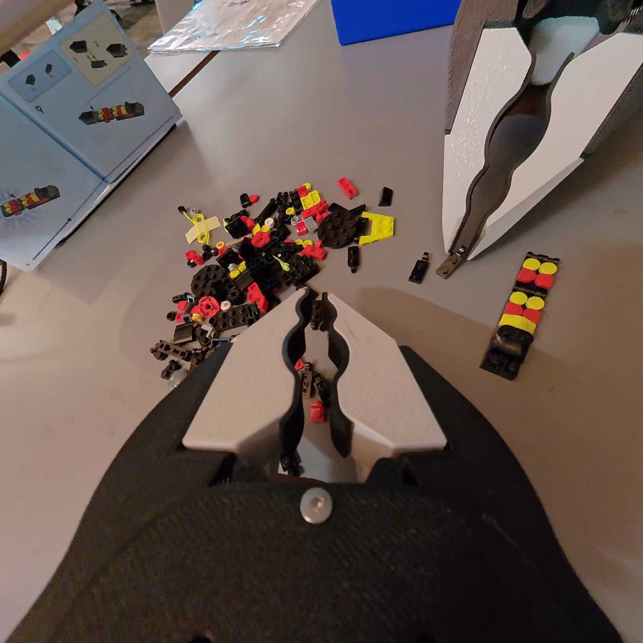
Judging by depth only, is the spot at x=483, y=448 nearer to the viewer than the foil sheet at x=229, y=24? yes
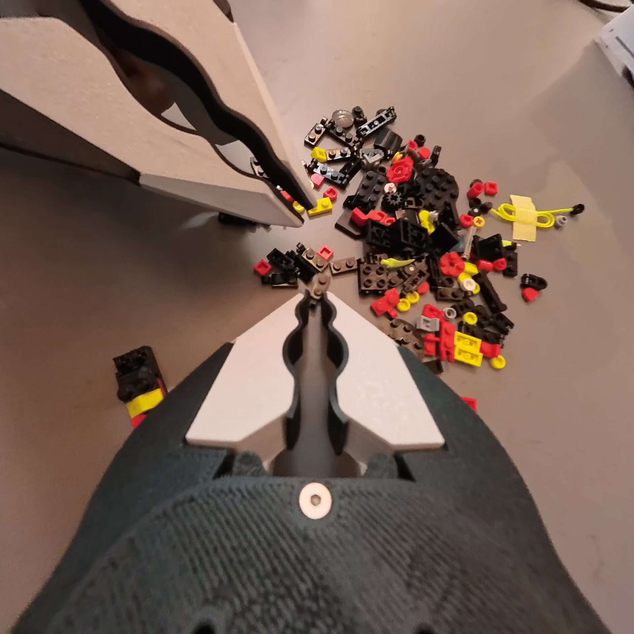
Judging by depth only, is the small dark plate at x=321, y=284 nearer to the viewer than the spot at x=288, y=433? no
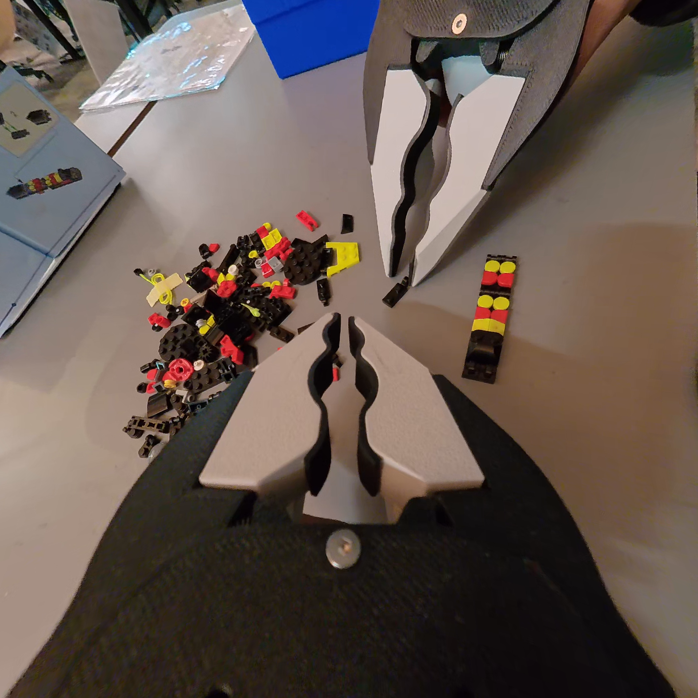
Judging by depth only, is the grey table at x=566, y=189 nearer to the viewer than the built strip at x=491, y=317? no
